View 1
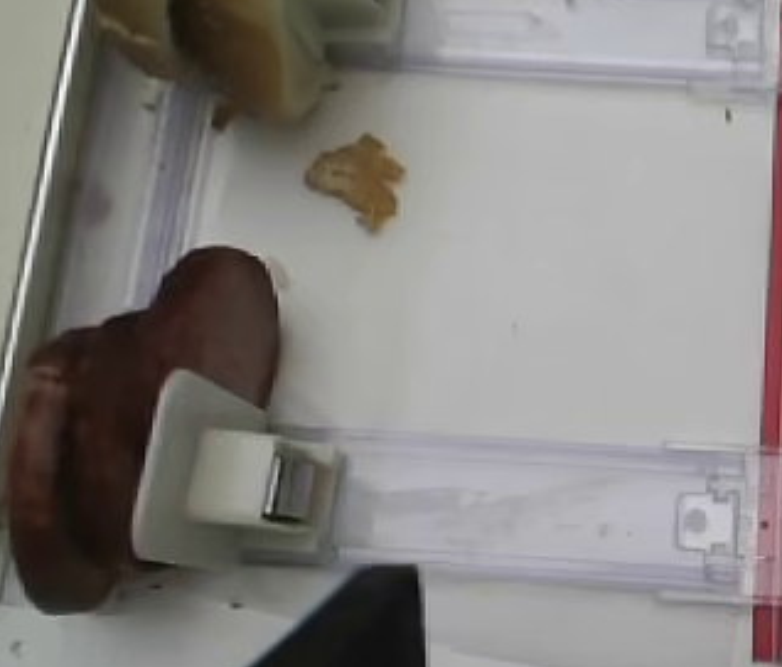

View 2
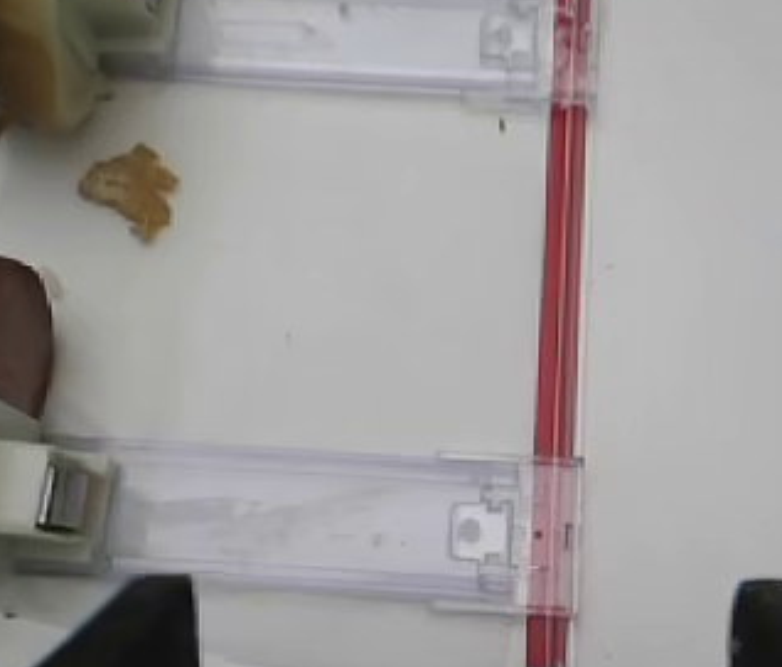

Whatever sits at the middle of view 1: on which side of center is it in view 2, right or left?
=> left
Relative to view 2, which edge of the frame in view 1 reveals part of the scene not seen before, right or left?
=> left
